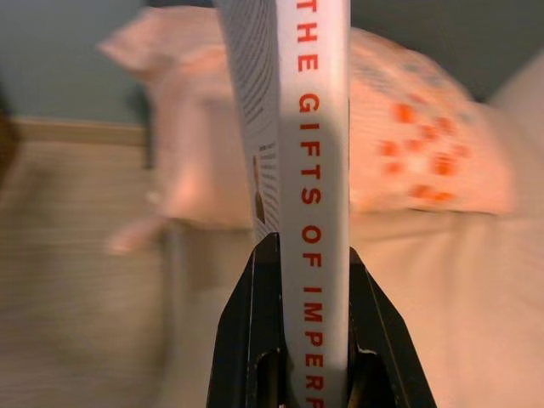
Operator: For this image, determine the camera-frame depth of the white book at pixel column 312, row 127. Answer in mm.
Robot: approximately 62 mm
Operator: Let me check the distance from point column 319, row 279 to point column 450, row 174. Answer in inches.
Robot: approximately 20 in
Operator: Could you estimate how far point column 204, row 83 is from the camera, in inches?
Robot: approximately 17 in
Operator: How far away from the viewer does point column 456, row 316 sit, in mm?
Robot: approximately 470 mm
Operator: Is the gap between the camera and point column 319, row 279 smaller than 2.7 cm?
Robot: no
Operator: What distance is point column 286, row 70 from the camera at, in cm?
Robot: approximately 6 cm
